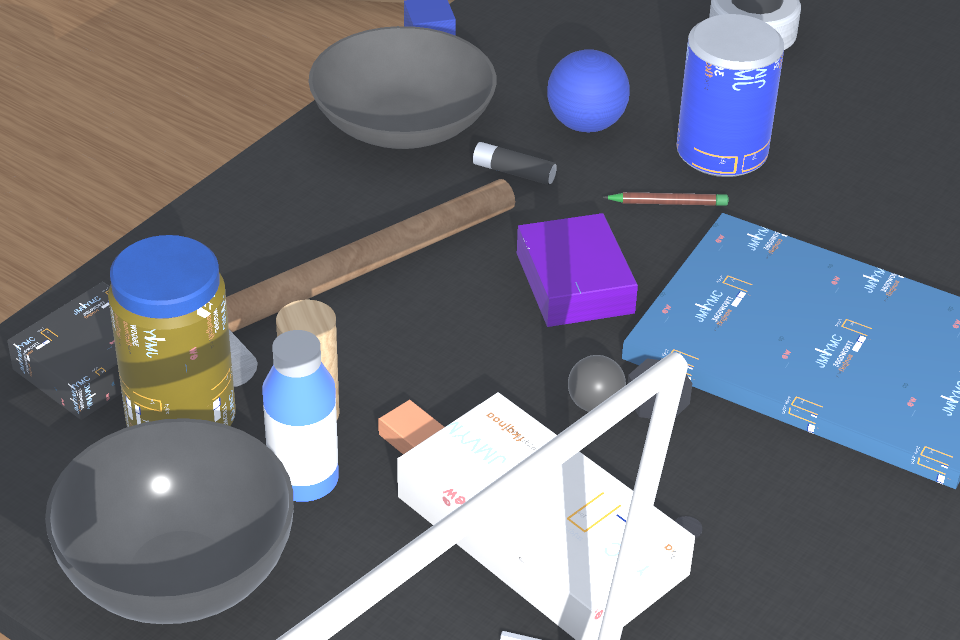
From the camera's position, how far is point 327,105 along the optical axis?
1.569m

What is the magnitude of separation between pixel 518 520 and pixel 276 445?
0.164 m

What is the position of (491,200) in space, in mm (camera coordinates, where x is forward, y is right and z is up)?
(1480, 9, 91)

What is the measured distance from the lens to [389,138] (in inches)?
59.61

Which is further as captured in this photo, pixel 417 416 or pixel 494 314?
pixel 494 314

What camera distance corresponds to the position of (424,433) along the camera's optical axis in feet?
4.262

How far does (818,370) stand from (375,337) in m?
0.315

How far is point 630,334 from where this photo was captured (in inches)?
54.25

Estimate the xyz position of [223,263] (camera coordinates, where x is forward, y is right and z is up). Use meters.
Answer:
(1.451, -0.192, 0.042)

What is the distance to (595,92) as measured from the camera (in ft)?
5.044

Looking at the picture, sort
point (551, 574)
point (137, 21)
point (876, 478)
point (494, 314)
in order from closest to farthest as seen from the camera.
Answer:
1. point (551, 574)
2. point (876, 478)
3. point (494, 314)
4. point (137, 21)

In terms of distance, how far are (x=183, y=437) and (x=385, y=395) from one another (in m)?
0.163

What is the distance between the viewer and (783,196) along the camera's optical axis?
5.009ft

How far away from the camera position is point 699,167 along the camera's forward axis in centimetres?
154.1

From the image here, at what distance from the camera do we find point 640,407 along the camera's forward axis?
1.333 metres

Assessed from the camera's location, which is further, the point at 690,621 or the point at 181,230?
the point at 181,230

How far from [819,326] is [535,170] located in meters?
0.269
